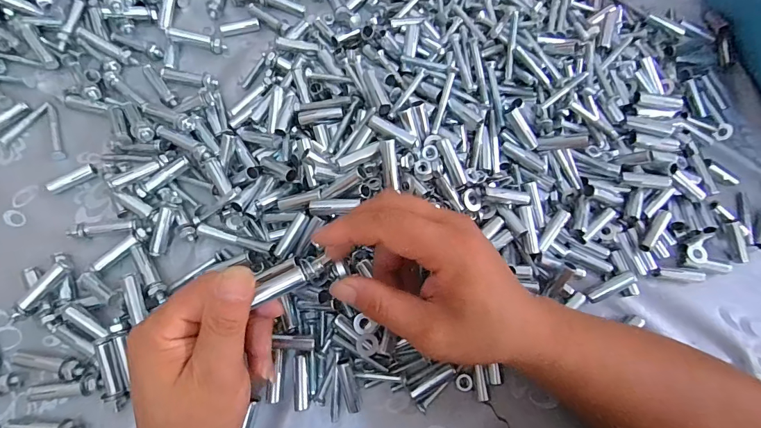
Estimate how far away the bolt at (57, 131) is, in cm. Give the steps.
Edge pixels: (50, 103), (60, 159)
True size ≈ 5.2 cm
Size in the image = √((60 - 50)² + (159 - 103)²) = 57 px
Focal length ≈ 390 px
Depth = focal length · true size / size in the image = 390 · 5.2 / 57 = 35.6 cm
